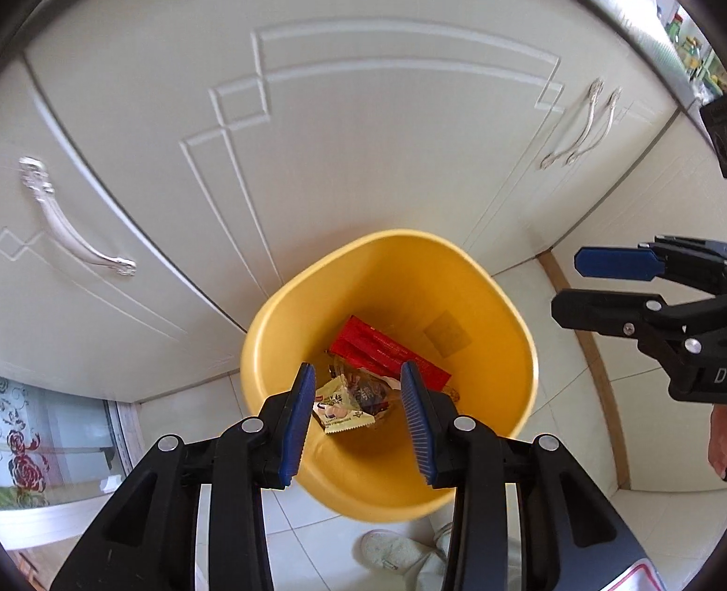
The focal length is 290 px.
Question: Which sits in front relative to the camera, the yellow trash bin at [481, 290] or the spot at pixel [572, 183]?
Answer: the yellow trash bin at [481, 290]

Question: For the white tiled floor at [570, 412] and the red packet at [387, 351], which is farther from the camera?
Answer: the white tiled floor

Question: What is the true 3D distance from the white tiled floor at [570, 412] to the yellow trash bin at [481, 290]? Report lengths in millimetres. Say it as you would aloud.
Answer: seven hundred sixty-one millimetres

Question: The beige snack wrapper at [341, 409] to the spot at pixel [349, 325], how far? Report lengths in millimetres. Say it as you would aloud.
Answer: one hundred two millimetres

Question: If you measured from the camera, would the spot at pixel [123, 217] or the beige snack wrapper at [341, 409] be closer?
Answer: the spot at pixel [123, 217]

